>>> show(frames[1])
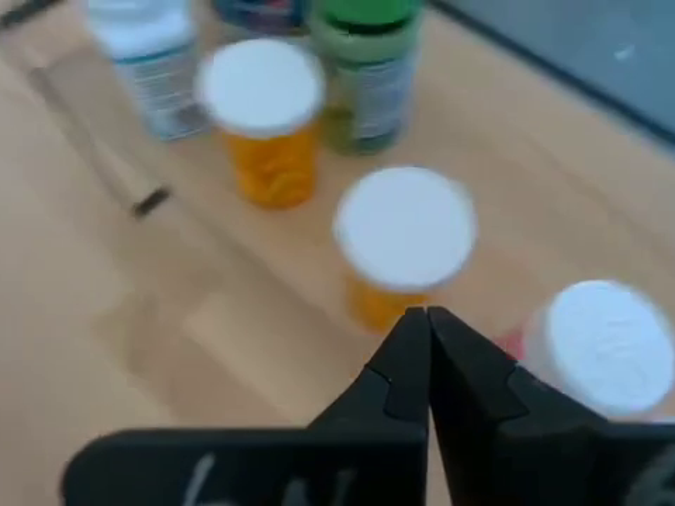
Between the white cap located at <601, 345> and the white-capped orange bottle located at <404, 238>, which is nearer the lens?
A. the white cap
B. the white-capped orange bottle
A.
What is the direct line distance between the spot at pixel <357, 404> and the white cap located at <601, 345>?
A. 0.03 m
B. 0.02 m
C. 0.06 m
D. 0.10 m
D.
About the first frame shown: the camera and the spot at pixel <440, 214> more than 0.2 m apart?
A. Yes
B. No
B.
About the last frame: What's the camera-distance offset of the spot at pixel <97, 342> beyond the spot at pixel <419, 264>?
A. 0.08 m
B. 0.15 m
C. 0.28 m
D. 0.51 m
B.
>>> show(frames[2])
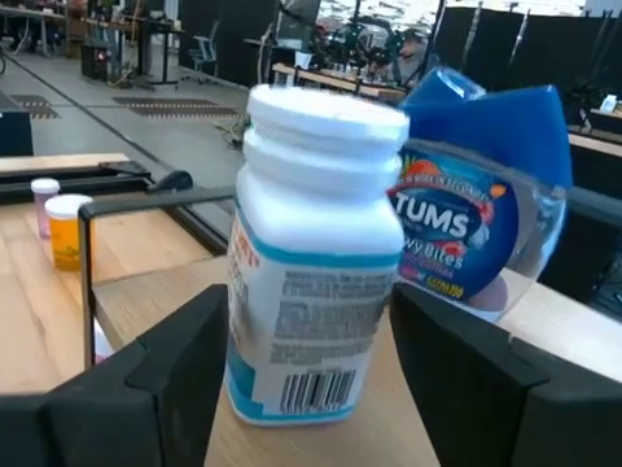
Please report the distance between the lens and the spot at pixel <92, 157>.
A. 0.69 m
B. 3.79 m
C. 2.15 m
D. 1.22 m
A.
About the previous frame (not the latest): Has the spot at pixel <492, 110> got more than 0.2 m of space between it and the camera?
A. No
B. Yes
B.
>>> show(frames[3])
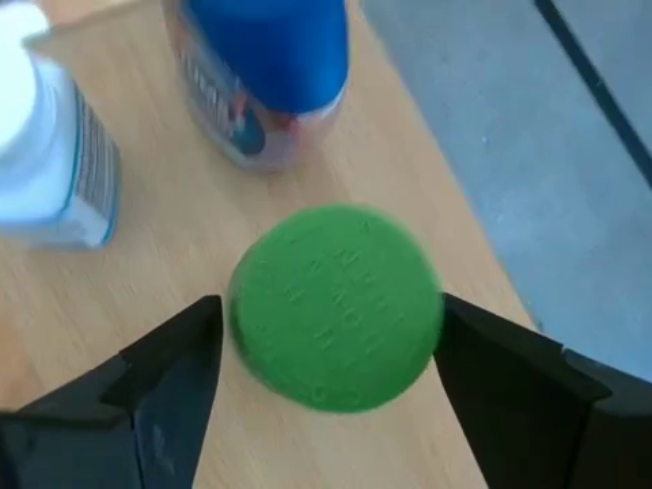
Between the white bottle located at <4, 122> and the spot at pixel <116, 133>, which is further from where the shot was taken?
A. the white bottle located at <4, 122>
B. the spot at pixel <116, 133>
B.
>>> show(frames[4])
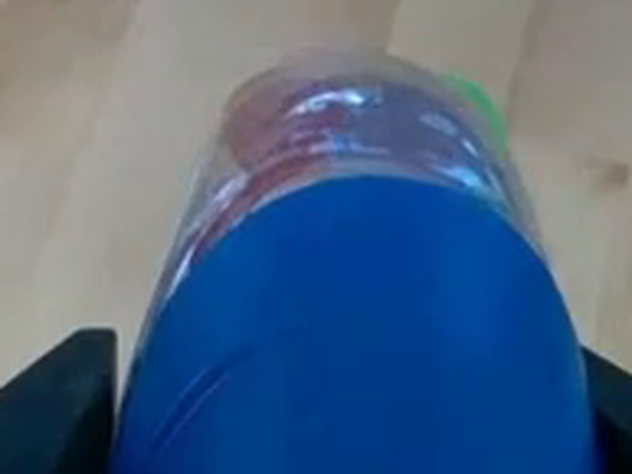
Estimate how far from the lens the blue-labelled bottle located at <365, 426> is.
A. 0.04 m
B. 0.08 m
B.
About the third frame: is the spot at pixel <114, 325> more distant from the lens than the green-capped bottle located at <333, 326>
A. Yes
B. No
A.
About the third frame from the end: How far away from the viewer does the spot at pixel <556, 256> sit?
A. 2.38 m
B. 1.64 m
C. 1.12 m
A.
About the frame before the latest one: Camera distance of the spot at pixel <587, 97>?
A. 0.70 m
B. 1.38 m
B.
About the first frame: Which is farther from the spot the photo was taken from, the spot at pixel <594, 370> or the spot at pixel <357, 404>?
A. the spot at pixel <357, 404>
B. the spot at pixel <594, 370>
B.
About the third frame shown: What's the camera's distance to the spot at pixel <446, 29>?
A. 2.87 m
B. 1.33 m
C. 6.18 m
B.
